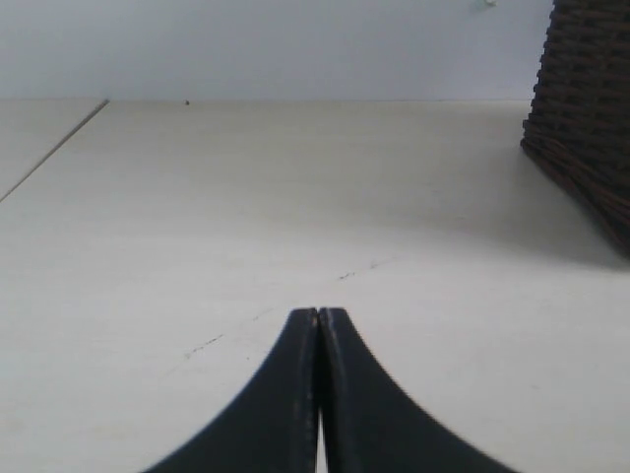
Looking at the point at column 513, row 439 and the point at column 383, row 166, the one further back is the point at column 383, row 166.
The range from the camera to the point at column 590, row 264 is 38.0cm.
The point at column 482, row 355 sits 31.2cm from the camera.
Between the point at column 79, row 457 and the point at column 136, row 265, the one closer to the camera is the point at column 79, row 457.
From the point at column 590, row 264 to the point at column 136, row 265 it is 35.7cm.
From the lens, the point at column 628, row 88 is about 37.7cm away.
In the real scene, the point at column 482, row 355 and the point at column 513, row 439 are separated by 5.7cm, point to point.
